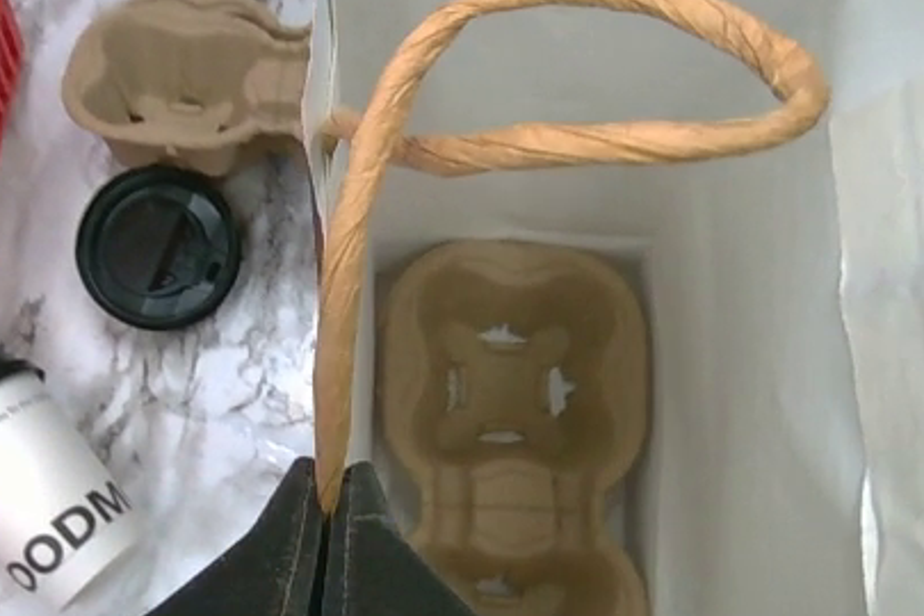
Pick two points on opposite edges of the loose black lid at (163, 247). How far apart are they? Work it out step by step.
Physical span ≈ 9.2 cm
Endpoints: (76, 247), (240, 247)
Apparent span = 240 - 76 = 164 px
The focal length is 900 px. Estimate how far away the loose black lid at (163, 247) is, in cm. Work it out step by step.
Depth = focal length · physical span / apparent span = 900 · 9.2 / 164 = 50.5 cm
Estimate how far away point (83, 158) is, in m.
0.553
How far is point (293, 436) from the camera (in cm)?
51.4
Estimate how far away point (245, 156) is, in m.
0.493
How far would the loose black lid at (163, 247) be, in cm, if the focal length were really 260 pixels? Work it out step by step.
Depth = focal length · physical span / apparent span = 260 · 9.2 / 164 = 14.6 cm
